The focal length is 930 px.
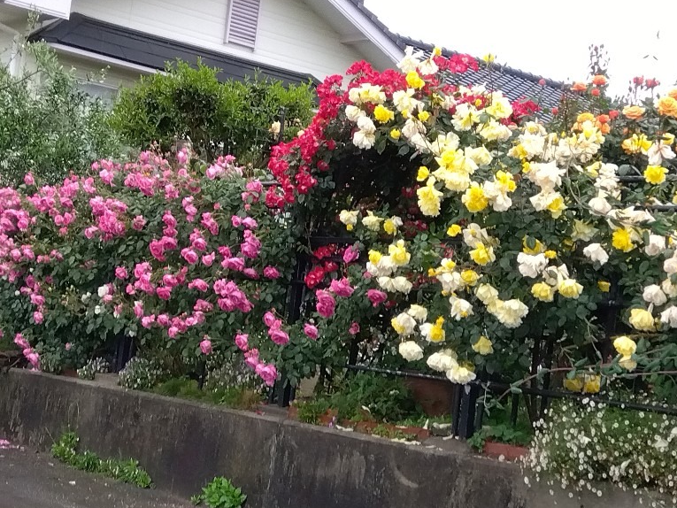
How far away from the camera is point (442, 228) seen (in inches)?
177

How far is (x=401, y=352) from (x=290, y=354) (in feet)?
3.61

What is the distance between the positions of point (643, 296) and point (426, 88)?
163 cm

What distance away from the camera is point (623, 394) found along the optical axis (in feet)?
13.0

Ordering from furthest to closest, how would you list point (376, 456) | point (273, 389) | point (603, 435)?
point (273, 389) → point (376, 456) → point (603, 435)

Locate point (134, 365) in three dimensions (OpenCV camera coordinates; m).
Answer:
(-1.36, 0.75, 6.21)

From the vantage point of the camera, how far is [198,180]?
597cm

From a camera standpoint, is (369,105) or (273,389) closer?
(369,105)

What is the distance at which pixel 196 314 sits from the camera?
5.44 m

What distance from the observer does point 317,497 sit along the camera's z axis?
4738mm

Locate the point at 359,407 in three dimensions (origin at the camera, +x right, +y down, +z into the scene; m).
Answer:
(0.11, 0.82, 4.93)

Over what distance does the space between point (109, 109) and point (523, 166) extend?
7709 mm

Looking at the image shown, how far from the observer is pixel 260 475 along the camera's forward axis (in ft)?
16.6

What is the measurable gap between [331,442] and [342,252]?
105 cm

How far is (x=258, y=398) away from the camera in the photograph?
544cm

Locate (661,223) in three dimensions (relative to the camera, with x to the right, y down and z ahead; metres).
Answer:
(1.26, -0.12, 3.59)

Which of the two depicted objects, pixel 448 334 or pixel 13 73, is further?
pixel 13 73

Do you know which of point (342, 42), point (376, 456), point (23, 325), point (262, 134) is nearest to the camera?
point (376, 456)

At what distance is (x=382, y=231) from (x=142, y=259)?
6.65ft

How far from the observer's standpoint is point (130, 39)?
1267 centimetres

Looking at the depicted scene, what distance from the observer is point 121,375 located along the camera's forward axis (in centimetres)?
620

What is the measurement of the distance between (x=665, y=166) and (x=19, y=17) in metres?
9.80

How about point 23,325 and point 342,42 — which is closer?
point 23,325
